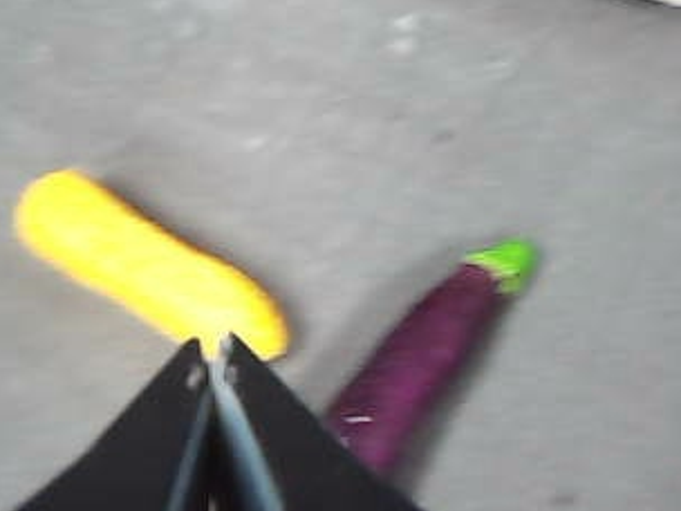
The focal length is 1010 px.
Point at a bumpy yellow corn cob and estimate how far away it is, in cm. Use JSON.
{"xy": [70, 220], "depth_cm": 42.9}
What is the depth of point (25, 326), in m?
0.45
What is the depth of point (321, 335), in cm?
42.2
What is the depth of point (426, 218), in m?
0.44
